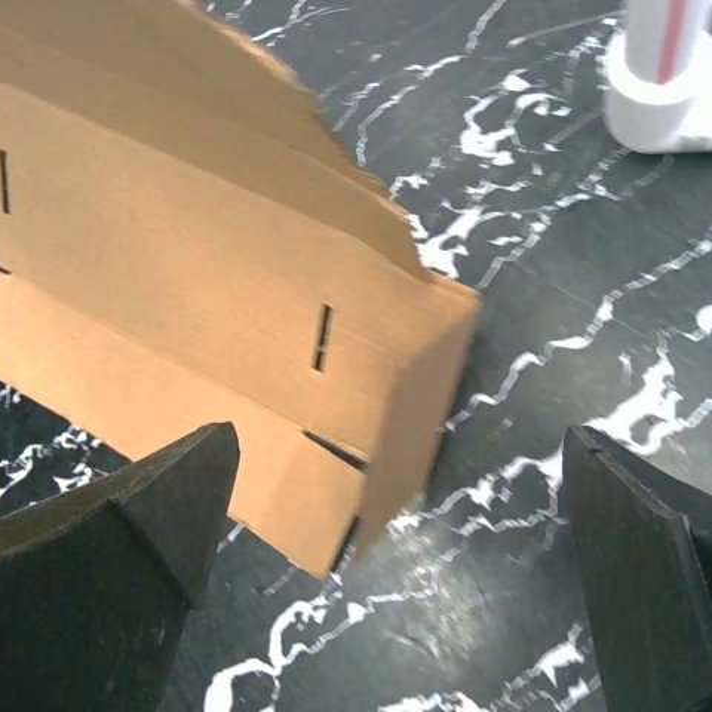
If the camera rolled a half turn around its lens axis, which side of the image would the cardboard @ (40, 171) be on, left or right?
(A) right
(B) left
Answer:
A
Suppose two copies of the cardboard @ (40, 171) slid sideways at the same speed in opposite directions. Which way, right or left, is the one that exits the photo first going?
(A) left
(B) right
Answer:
A
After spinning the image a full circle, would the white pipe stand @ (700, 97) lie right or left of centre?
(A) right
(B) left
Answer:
A
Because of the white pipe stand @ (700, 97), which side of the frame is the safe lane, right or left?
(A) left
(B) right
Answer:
A
